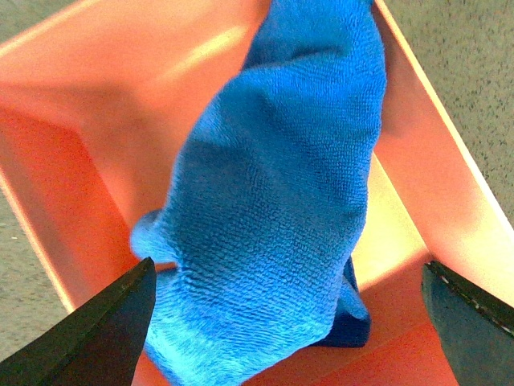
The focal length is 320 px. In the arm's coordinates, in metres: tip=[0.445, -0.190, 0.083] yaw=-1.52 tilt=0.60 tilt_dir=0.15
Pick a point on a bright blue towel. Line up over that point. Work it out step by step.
Bright blue towel: pixel (273, 209)
Where the gripper would land: (280, 252)
Error right in the picture ≈ -0.004 m
Error up in the picture ≈ 0.020 m
Picture right, in the arm's axes = (cos(yaw), sin(yaw)) = (cos(-1.52), sin(-1.52)) = (0.051, -0.999)
Picture up, in the arm's axes = (-sin(yaw), cos(yaw)) = (0.999, 0.051)
Move = error right × picture right + error up × picture up = -0.004 × (0.051, -0.999) + 0.020 × (0.999, 0.051) = (0.020, 0.005) m
Goal = tip + move = (0.445, -0.190) + (0.020, 0.005) = (0.465, -0.185) m
Length of the move = √(0.020² + 0.005²) = 0.021 m
Lined up before moving (within 0.02 m)? 0.021 ≥ 0.02, so no
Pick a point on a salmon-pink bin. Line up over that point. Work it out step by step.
Salmon-pink bin: pixel (97, 121)
Where the gripper would land: (280, 252)
Error right in the picture ≈ -0.172 m
Error up in the picture ≈ 0.104 m
Picture right, in the arm's axes = (cos(yaw), sin(yaw)) = (cos(-1.52), sin(-1.52)) = (0.051, -0.999)
Picture up, in the arm's axes = (-sin(yaw), cos(yaw)) = (0.999, 0.051)
Move = error right × picture right + error up × picture up = -0.172 × (0.051, -0.999) + 0.104 × (0.999, 0.051) = (0.095, 0.177) m
Goal = tip + move = (0.445, -0.190) + (0.095, 0.177) = (0.540, -0.013) m
Length of the move = √(0.095² + 0.177²) = 0.201 m
Lined up before moving (within 0.02 m)? 0.201 ≥ 0.02, so no
